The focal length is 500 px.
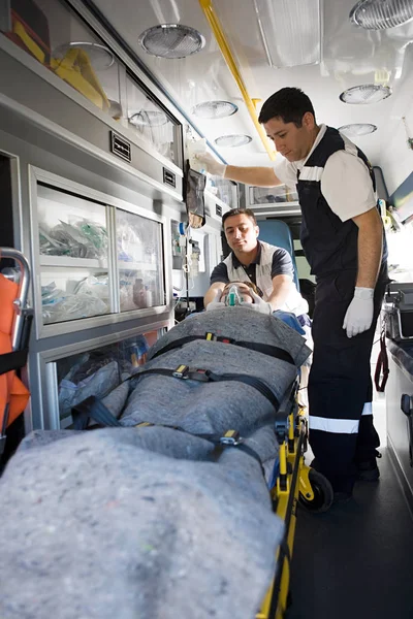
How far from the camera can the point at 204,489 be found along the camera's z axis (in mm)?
826

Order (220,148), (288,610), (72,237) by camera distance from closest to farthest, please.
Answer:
1. (288,610)
2. (72,237)
3. (220,148)

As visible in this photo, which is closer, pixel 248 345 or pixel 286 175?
pixel 248 345

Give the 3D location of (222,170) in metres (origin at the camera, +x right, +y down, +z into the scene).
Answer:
(0.12, -1.03, 3.67)

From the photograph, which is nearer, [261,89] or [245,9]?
[245,9]

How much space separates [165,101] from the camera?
3484 mm

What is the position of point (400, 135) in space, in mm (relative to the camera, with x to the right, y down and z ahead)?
(1819, -1635, 4668)

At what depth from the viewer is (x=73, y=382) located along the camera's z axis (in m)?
2.51

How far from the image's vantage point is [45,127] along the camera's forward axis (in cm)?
187

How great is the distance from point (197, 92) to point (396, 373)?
2.44 metres

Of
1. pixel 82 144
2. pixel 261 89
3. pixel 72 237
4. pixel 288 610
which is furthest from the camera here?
pixel 261 89

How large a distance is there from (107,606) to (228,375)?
1.01 metres

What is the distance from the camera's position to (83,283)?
2637mm

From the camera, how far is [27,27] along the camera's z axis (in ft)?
6.29

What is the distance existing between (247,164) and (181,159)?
7.41 feet

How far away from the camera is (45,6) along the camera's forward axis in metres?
2.09

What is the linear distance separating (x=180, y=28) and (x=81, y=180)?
108 centimetres

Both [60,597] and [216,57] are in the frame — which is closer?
[60,597]

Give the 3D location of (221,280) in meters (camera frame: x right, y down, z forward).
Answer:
(0.12, -0.23, 3.90)

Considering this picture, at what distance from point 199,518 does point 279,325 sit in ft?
4.96

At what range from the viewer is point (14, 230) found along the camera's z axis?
194 cm

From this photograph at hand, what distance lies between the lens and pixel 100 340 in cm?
263

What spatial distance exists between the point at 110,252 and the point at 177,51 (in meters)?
1.29
